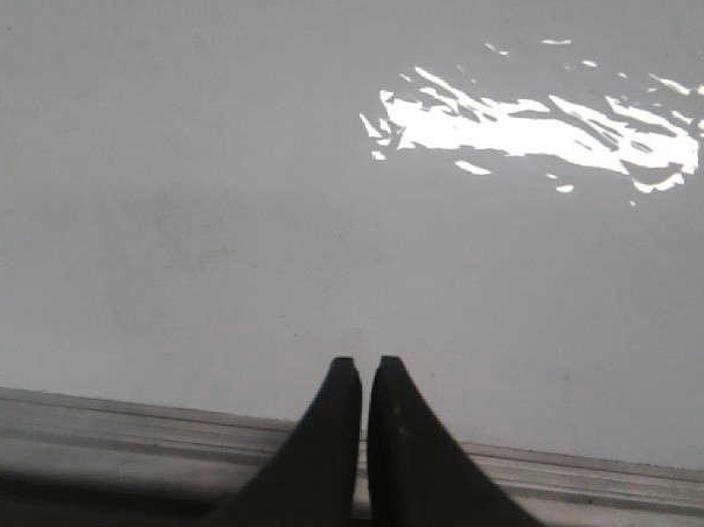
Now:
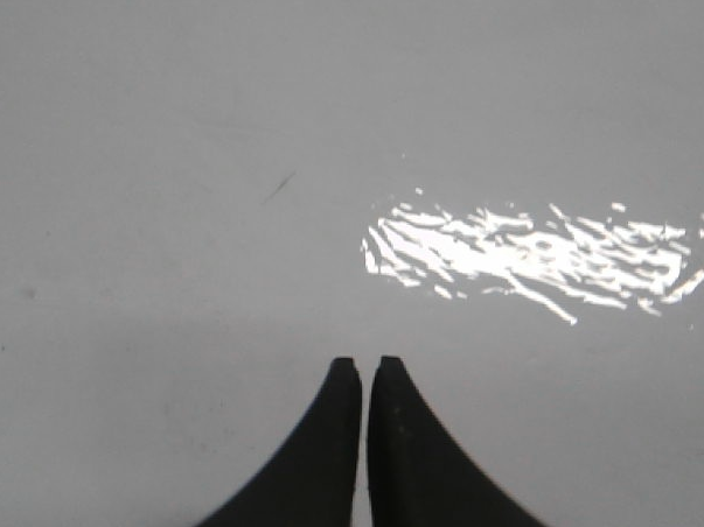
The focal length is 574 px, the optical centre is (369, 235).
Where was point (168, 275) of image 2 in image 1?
[153, 74]
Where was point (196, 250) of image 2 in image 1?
[184, 46]
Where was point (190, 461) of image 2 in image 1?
[186, 273]
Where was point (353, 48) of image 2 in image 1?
out of view
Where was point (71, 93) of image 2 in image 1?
out of view
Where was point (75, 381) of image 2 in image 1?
[55, 187]
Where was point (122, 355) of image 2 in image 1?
[105, 160]
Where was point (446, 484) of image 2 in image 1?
on the gripper
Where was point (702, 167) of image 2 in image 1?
out of view
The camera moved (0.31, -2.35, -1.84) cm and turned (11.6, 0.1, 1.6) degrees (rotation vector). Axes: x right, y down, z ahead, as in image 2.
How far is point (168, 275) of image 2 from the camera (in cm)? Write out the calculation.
Match in image 1: (153, 74)
Lens distortion: small
With the camera's turn undone = (153, 74) rotated by (-11.6, -0.1, -1.6) degrees = (156, 200)
Parallax in y = 200 − 275 = -75 px
Pixels from centre = 200 − 235 = -35 px
Depth = (focal length × move down − pixels from centre × move ahead) ÷ parallax = (574 × (-2.35) − (-35) × (-1.84)) ÷ (-75) = (-1348.9 − 64.4) ÷ (-75) = -1413.3 ÷ (-75) = 18.8 cm
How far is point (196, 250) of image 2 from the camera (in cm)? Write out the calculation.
Match in image 1: (184, 46)
Lens distortion: small
With the camera's turn undone = (184, 46) rotated by (-11.6, -0.1, -1.6) degrees = (187, 173)
Parallax in y = 173 − 250 = -77 px
Pixels from centre = 173 − 235 = -62 px
Depth = (focal length × move down − pixels from centre × move ahead) ÷ parallax = (574 × (-2.35) − (-62) × (-1.84)) ÷ (-77) = (-1348.9 − 114.08) ÷ (-77) = -1462.98 ÷ (-77) = 19.0 cm
